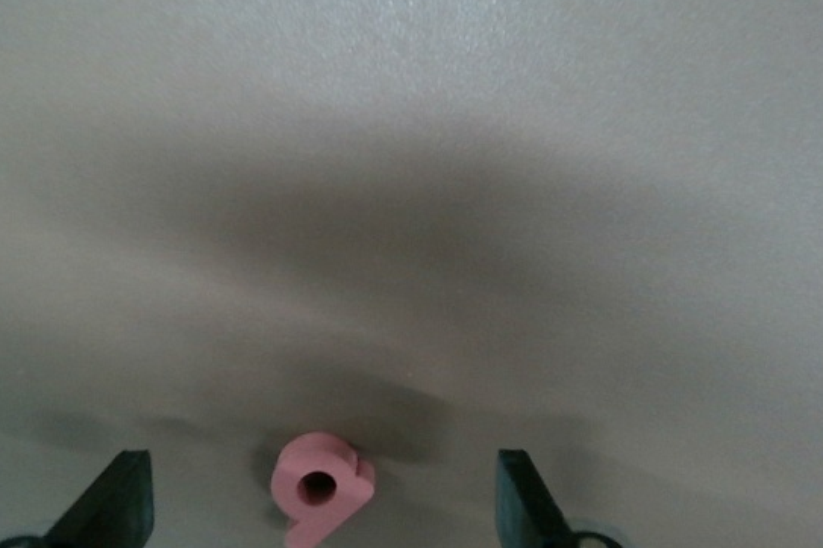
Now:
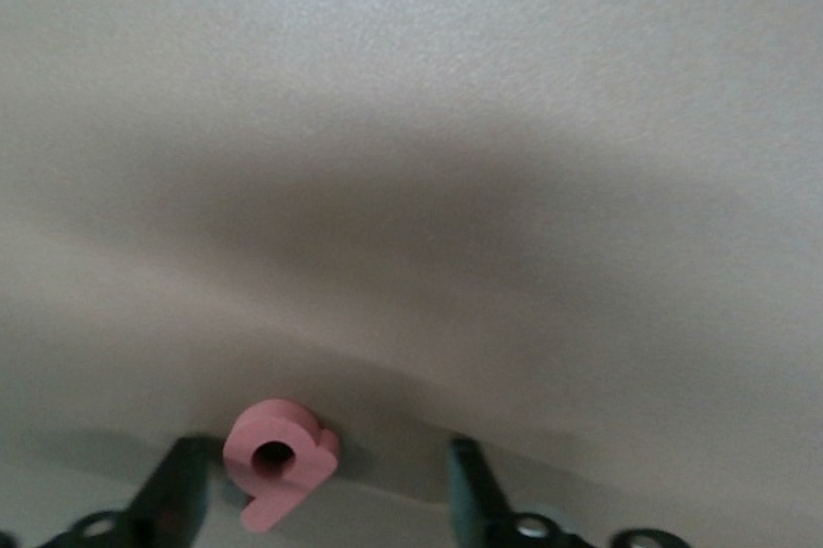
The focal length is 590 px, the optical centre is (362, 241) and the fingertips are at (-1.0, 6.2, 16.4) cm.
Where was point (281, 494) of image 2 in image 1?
[322, 518]
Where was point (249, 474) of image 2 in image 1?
[294, 500]
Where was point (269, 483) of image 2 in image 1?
[311, 509]
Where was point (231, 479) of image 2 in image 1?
[276, 504]
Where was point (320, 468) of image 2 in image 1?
[359, 495]
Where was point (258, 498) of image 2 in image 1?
[301, 522]
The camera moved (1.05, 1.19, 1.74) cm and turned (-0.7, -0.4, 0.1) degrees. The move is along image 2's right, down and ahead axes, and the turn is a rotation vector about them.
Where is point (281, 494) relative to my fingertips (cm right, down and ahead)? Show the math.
Same point in image 1: (322, 518)
Lens distortion: small
Corrected for the turn = (322, 518) rotated by (0.7, 0.4, -0.1) degrees = (327, 509)
Shift in x = 327 − 281 = 46 px
Pixels from centre = 327 − 362 = -35 px
Depth = (focal length × move right − pixels from centre × move ahead) ÷ shift = (590 × 1.05 − (-35) × 1.74) ÷ 46 = (619.5 − (-60.9)) ÷ 46 = 680.4 ÷ 46 = 14.8 cm
Right of the camera = (x − centre x) × depth ÷ focal length = (281 − 362) × 14.8 ÷ 590 = -2.0 cm
Down from the camera = (y − centre y) × depth ÷ focal length = (494 − 241) × 14.8 ÷ 590 = 6.3 cm
Offset = (right, down, depth) − fingertips = (-2.0, 6.3, 14.8) − (-1.0, 6.2, 16.4) = (-1.0, 0.1, -1.6) cm
If I closed now, would that point be between the fingertips? yes
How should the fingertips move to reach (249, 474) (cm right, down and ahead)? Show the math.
Same point in image 1: (294, 500)
Lens distortion: small
Corrected for the turn = (294, 500) rotated by (0.7, 0.4, -0.1) degrees = (299, 491)
Shift in x = 299 − 249 = 50 px
Pixels from centre = 299 − 362 = -63 px
Depth = (focal length × move right − pixels from centre × move ahead) ÷ shift = (590 × 1.05 − (-63) × 1.74) ÷ 50 = (619.5 − (-109.62)) ÷ 50 = 729.12 ÷ 50 = 14.6 cm
Right of the camera = (x − centre x) × depth ÷ focal length = (249 − 362) × 14.6 ÷ 590 = -2.8 cm
Down from the camera = (y − centre y) × depth ÷ focal length = (474 − 241) × 14.6 ÷ 590 = 5.8 cm
Offset = (right, down, depth) − fingertips = (-2.8, 5.8, 14.6) − (-1.0, 6.2, 16.4) = (-1.8, -0.4, -1.8) cm
If I closed now, would that point be between the fingertips? yes
